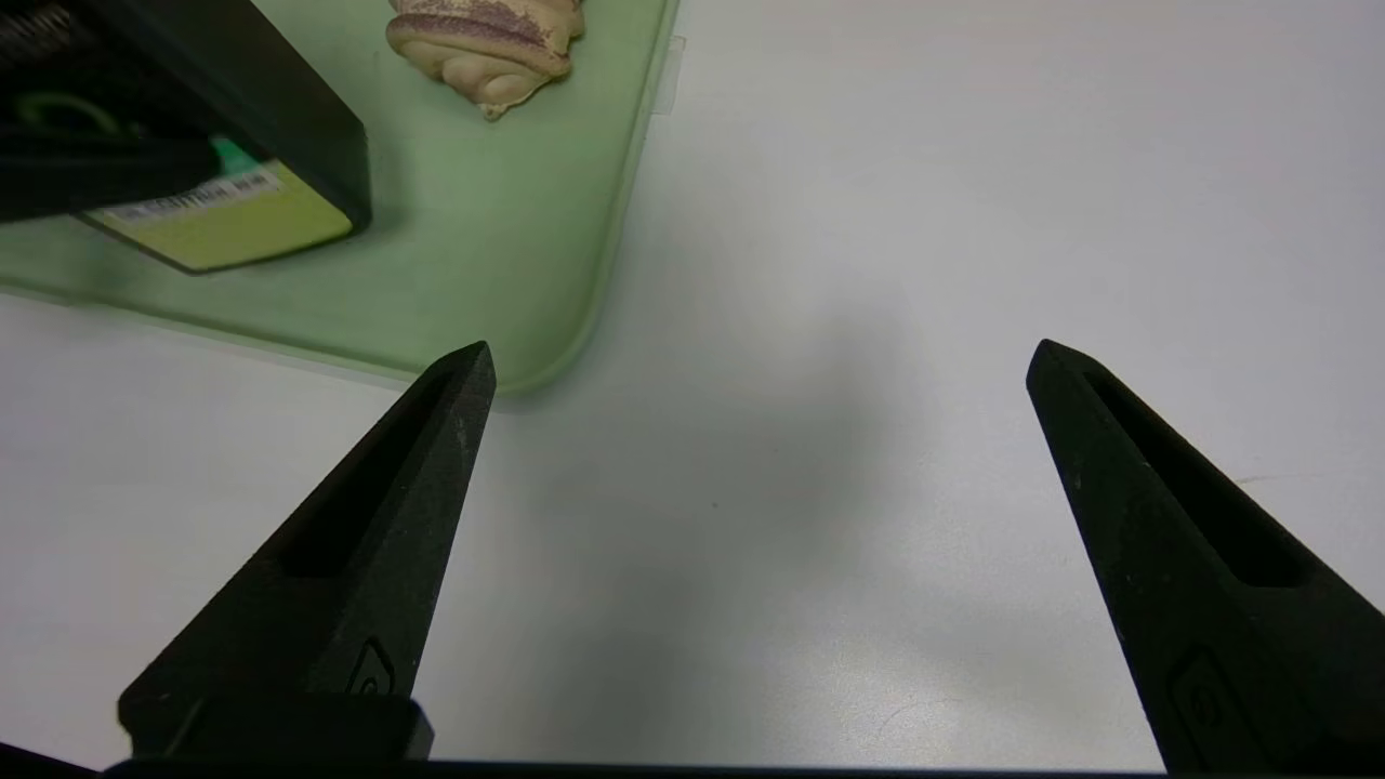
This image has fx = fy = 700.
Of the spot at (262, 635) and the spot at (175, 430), the spot at (175, 430) is lower.
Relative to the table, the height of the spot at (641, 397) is zero centimetres.
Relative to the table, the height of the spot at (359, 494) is fourteen centimetres.
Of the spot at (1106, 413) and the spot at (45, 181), the spot at (1106, 413) is higher.
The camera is twenty-two centimetres above the table.
